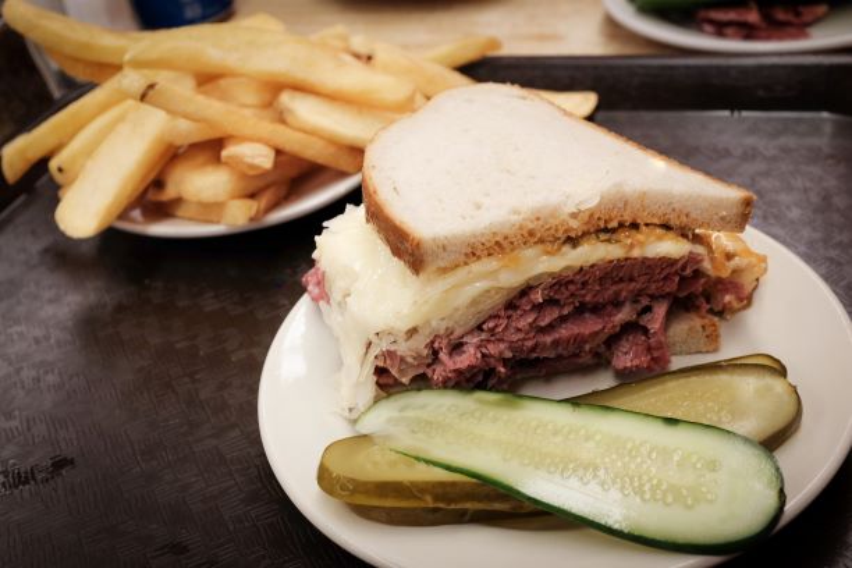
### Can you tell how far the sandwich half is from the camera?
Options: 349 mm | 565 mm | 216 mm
349 mm

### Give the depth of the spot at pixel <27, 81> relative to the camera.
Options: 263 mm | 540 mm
540 mm

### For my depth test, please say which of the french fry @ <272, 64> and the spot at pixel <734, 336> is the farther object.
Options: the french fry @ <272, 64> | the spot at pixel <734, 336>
the french fry @ <272, 64>

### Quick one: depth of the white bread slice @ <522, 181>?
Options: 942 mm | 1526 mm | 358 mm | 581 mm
358 mm

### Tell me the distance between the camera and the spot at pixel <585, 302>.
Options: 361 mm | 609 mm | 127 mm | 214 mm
361 mm

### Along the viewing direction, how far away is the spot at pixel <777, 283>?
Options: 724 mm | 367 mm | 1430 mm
367 mm

